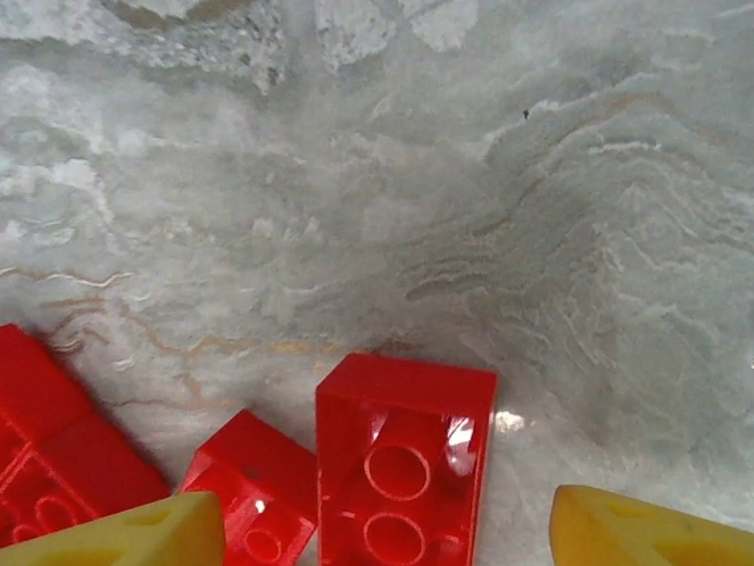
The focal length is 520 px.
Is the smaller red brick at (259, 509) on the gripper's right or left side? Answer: Left.
